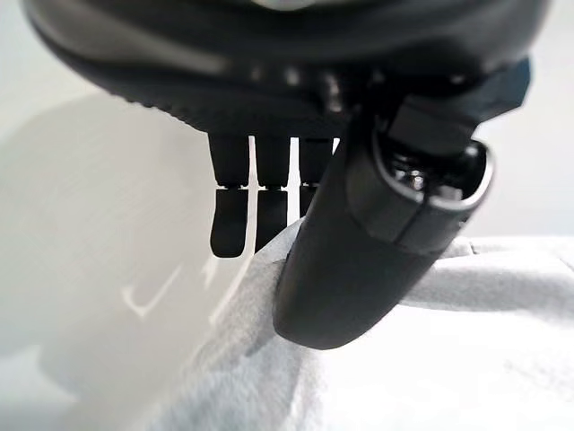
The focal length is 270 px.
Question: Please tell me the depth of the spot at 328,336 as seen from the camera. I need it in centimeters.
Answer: 8.5 centimeters

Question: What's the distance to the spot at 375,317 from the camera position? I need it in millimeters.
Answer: 77 millimeters

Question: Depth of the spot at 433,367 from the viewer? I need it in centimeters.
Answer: 12.3 centimeters

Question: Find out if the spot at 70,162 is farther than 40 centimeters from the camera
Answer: No

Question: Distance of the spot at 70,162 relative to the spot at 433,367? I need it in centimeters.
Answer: 29.6 centimeters

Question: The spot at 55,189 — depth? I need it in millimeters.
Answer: 223 millimeters

